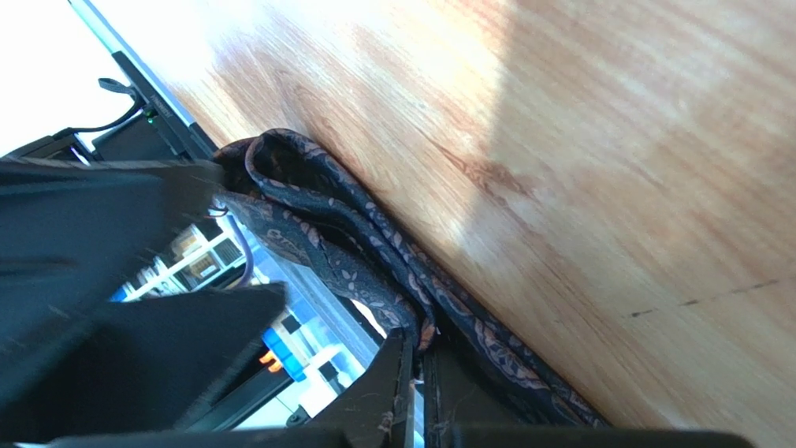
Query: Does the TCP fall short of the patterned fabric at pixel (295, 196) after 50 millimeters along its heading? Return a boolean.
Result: false
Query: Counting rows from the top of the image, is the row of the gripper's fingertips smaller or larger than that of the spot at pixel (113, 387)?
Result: smaller
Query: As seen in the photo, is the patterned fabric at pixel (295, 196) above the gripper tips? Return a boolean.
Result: true
